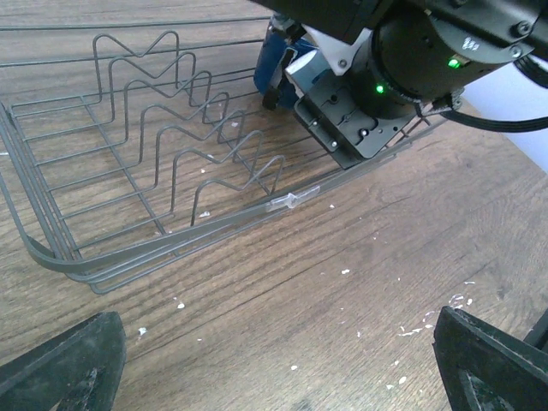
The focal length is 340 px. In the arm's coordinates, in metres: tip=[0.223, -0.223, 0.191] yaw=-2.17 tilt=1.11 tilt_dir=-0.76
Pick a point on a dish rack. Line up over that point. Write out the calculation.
Dish rack: at (147, 151)
Spot straight below the gripper: (202, 408)
Error right in the picture: about -0.086 m
Error up in the picture: about 0.225 m
Picture right, in the arm's axes = (cos(yaw), sin(yaw)) = (cos(-2.17), sin(-2.17)) = (-0.564, -0.826)
Picture up, in the arm's axes = (-sin(yaw), cos(yaw)) = (0.826, -0.564)
Move = error right * picture right + error up * picture up = -0.086 * (-0.564, -0.826) + 0.225 * (0.826, -0.564) = (0.234, -0.056) m
New position = tip + move = (0.223, -0.223) + (0.234, -0.056) = (0.457, -0.279) m
Length of the move = sqrt(0.234^2 + (-0.056)^2) = 0.241 m
Lined up already (within 0.02 m)? 0.241 >= 0.02, so no
